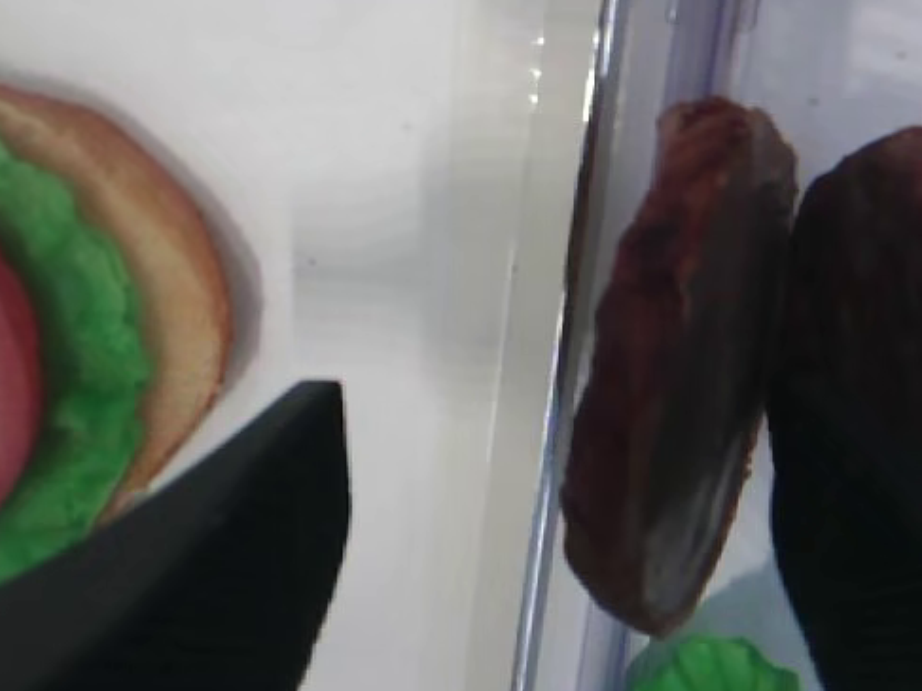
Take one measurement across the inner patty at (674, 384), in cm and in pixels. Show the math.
Physical size ≈ 7.7 cm
Opposite edges: (624, 624), (733, 103)
Size in pixels = √((733 − 624)² + (624 − 103)²) = 532 px
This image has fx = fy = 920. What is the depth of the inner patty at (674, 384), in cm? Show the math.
Distance from the camera = focal length × physical size ÷ size in pixels = 920 × 7.7 ÷ 532 = 13.3 cm
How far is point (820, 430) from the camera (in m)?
0.103
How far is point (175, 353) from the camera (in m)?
0.177
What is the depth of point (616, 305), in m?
0.123
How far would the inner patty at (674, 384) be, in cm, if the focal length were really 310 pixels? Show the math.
Distance from the camera = focal length × physical size ÷ size in pixels = 310 × 7.7 ÷ 532 = 4.5 cm
